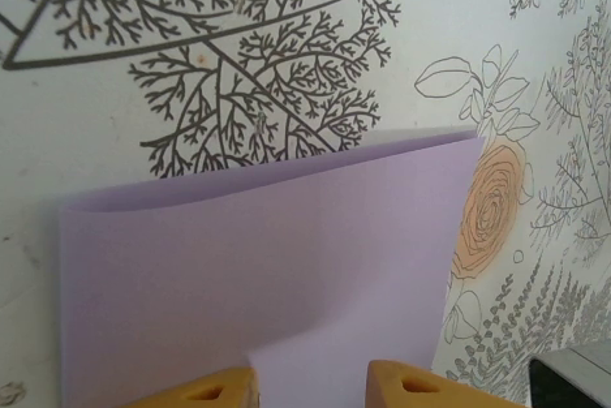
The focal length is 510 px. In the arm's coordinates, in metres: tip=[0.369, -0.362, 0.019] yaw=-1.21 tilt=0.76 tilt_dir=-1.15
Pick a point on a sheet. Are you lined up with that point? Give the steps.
Sheet: at (282, 248)
Spot straight below the gripper: (284, 368)
Gap right in the picture ≈ 0.000 m
Gap up in the picture ≈ 0.027 m
Picture right, in the arm's axes = (cos(yaw), sin(yaw)) = (cos(-1.21), sin(-1.21)) = (0.353, -0.936)
Picture up, in the arm's axes = (-sin(yaw), cos(yaw)) = (0.936, 0.353)
Move = gap right × picture right + gap up × picture up = 0.000 × (0.353, -0.936) + 0.027 × (0.936, 0.353) = (0.025, 0.010) m
New position = tip + move = (0.369, -0.362) + (0.025, 0.010) = (0.394, -0.352) m
Distance to move = √(0.025² + 0.010²) = 0.027 m
Lined up (within 0.02 m)? 0.027 ≥ 0.02, so no
